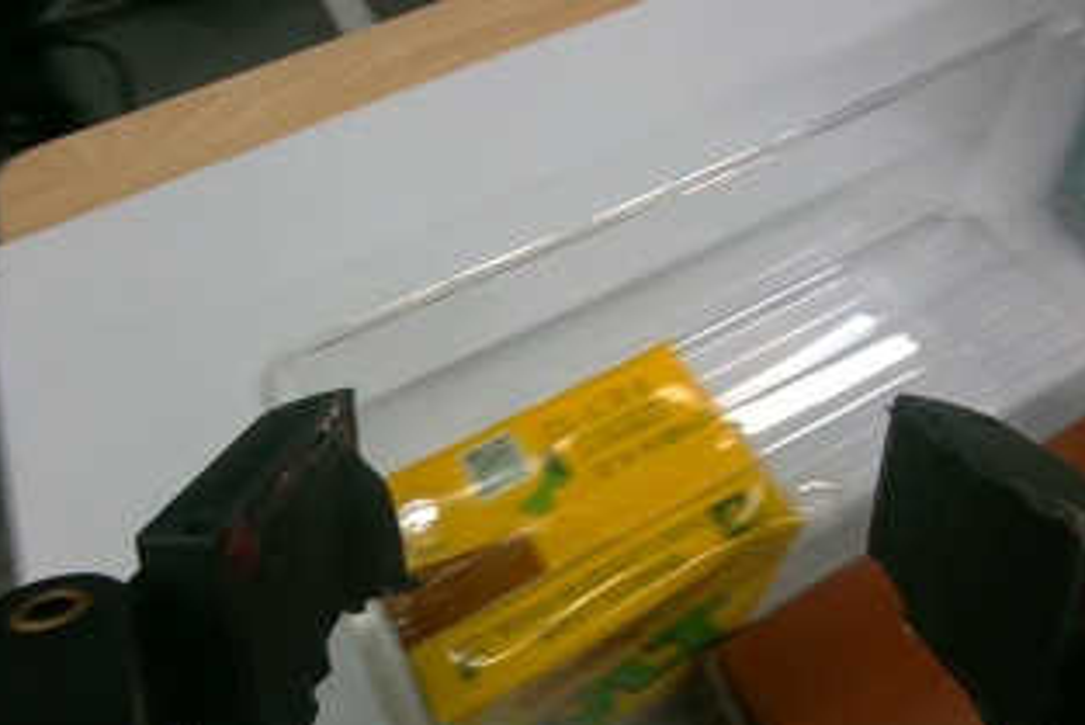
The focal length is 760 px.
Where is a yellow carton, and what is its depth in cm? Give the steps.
Pixel: (597, 522)
Endpoints: (407, 647), (764, 476)
Span in the image = √((764 - 407)² + (647 - 476)²) = 396 px
True span ≈ 6.1 cm
Depth = focal length · true span / span in the image = 760 · 6.1 / 396 = 11.7 cm
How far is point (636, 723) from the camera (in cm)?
20.7
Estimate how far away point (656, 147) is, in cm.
32.2
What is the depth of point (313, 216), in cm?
31.6
